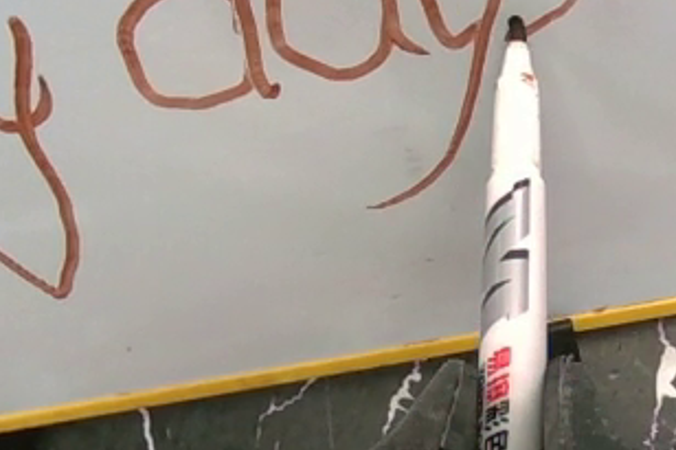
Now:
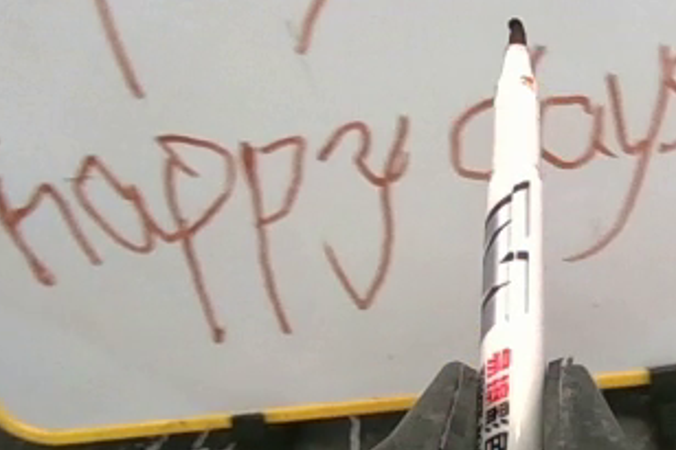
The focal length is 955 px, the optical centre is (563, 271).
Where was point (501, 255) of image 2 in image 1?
moved
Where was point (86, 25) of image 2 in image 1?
out of view
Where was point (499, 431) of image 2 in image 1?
moved
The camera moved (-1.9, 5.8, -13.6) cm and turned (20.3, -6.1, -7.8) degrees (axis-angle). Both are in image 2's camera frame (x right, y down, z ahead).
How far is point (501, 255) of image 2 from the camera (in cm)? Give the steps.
Match in image 1: it moved, so can't triangulate
Depth ~ 14.9 cm
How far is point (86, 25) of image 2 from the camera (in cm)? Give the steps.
Match in image 1: out of view, so can't triangulate
Depth ~ 29.9 cm
